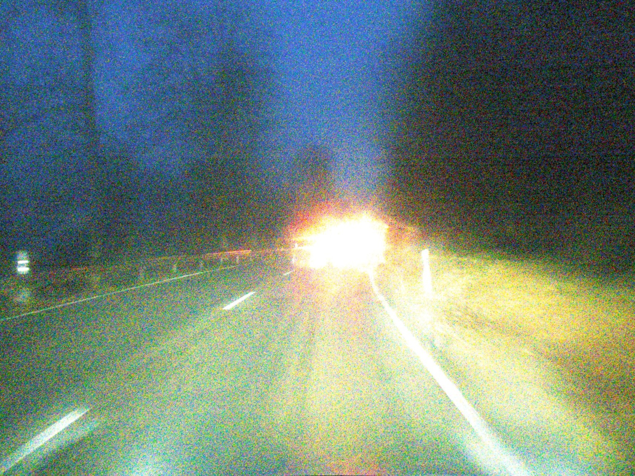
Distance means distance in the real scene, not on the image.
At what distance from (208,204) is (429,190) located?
1617 centimetres

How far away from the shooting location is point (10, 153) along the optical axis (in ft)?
66.0

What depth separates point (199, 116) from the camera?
46157mm

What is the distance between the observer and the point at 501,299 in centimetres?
1097

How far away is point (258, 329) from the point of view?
10.5m

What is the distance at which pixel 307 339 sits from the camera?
9.42 meters

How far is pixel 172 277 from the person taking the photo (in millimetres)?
23922

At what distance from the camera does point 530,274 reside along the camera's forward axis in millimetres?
11337

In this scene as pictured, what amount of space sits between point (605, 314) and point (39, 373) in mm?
6600

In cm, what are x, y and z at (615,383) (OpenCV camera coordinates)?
(281, 130, 598)

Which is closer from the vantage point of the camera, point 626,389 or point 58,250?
point 626,389

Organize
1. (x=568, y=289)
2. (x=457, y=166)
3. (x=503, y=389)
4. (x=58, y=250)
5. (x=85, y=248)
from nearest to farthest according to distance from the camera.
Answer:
(x=503, y=389) → (x=568, y=289) → (x=58, y=250) → (x=85, y=248) → (x=457, y=166)

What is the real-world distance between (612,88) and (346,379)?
1125 cm

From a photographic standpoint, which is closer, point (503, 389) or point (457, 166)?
point (503, 389)

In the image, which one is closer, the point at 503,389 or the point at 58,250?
the point at 503,389

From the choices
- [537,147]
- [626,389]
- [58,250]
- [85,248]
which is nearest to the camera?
[626,389]

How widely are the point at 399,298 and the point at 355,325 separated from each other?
14.1ft

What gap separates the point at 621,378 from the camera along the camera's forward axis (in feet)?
19.7

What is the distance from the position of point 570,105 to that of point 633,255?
1109 cm

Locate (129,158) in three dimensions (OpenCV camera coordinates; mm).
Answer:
(-8356, -3342, 28608)

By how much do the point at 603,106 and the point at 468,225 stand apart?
18.9 m

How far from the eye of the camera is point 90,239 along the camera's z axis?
24844mm

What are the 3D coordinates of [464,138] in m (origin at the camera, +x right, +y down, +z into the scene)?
(6.80, -4.39, 29.57)
